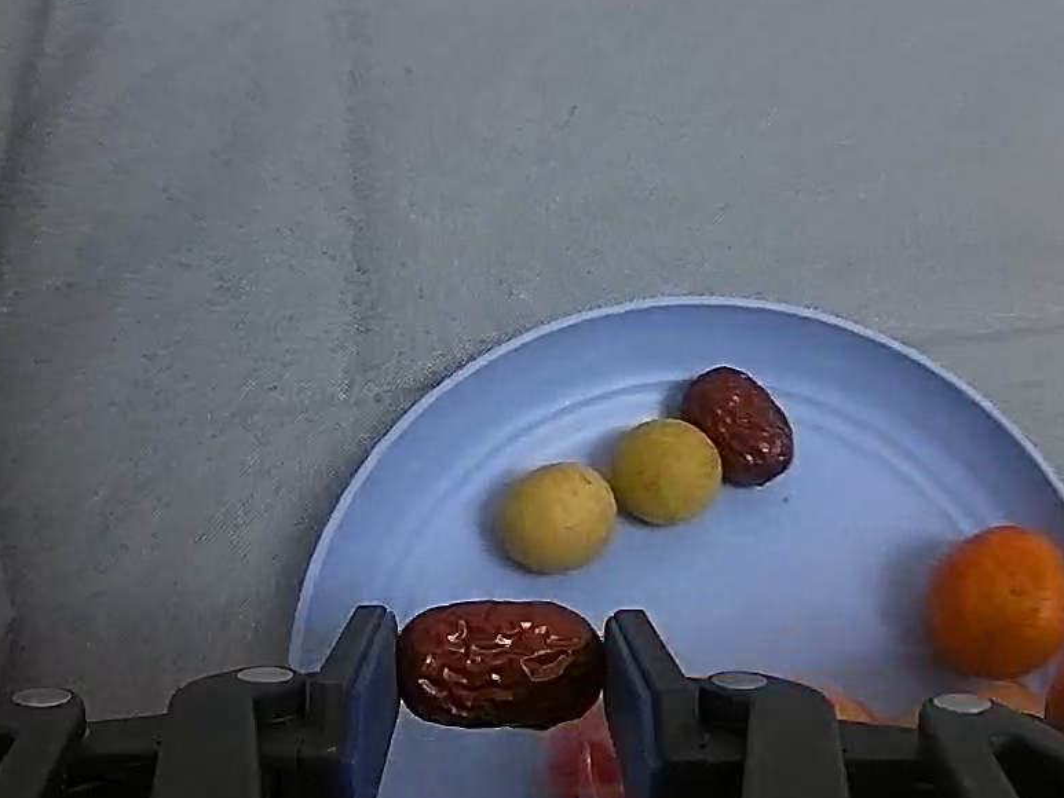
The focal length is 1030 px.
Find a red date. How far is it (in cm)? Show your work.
Location: (471, 659)
Edges: (500, 601), (500, 727)
Span in pixels = 727 - 601 = 126 px
True span ≈ 1.8 cm
Distance = focal length × true span / span in pixels = 1030 × 1.8 / 126 = 14.7 cm
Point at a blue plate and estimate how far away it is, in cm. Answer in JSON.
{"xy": [800, 579], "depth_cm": 24.3}
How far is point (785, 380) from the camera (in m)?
0.262
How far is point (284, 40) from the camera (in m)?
0.350
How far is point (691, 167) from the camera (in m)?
0.320
